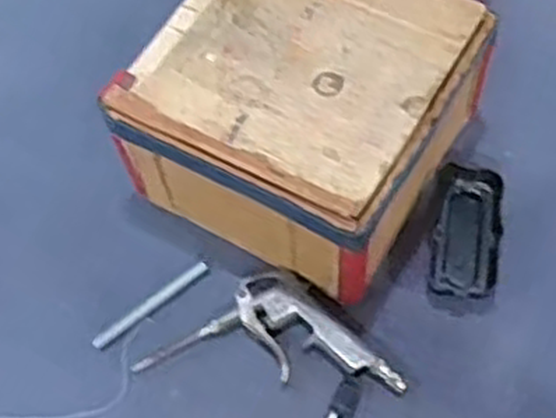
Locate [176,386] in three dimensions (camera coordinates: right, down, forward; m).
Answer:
(-0.074, 0.129, 0.623)

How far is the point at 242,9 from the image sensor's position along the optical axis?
636 mm

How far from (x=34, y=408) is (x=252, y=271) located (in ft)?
0.618

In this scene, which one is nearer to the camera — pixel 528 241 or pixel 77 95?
pixel 528 241

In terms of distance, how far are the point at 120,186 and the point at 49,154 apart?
0.259 feet

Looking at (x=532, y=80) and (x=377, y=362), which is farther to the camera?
(x=532, y=80)

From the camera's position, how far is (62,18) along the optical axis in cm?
80.7

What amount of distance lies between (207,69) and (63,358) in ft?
0.797

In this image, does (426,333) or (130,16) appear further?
(130,16)

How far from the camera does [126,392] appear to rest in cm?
62.4

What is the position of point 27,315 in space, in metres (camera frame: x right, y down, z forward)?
(-0.196, 0.083, 0.672)

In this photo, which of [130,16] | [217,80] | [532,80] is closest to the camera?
[217,80]

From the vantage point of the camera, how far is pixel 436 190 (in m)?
0.685

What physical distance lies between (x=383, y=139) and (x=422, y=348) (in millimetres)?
163

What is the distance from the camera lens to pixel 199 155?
22.95 inches

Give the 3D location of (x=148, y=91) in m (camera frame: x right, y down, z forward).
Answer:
(-0.092, -0.084, 0.601)

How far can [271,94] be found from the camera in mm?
598

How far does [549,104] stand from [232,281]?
1.049 feet

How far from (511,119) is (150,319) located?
1.154ft

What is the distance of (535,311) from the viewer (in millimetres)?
642

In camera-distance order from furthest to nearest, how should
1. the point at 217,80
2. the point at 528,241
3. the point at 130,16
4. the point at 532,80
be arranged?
the point at 130,16
the point at 532,80
the point at 528,241
the point at 217,80

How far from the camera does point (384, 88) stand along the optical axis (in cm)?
59.9

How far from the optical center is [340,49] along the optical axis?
2.016 feet
